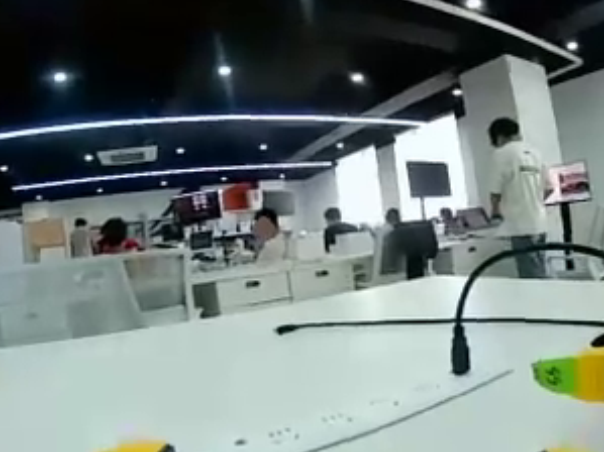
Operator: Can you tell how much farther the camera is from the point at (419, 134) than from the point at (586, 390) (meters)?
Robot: roughly 6.23 m
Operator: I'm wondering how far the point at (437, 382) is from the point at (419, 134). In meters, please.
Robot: roughly 6.49 m
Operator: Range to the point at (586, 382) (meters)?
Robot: roughly 0.17 m
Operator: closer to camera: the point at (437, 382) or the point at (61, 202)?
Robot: the point at (437, 382)
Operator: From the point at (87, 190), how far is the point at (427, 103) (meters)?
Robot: roughly 5.18 m
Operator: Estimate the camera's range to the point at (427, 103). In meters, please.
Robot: roughly 5.94 m
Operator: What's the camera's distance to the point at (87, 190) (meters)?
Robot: roughly 5.76 m
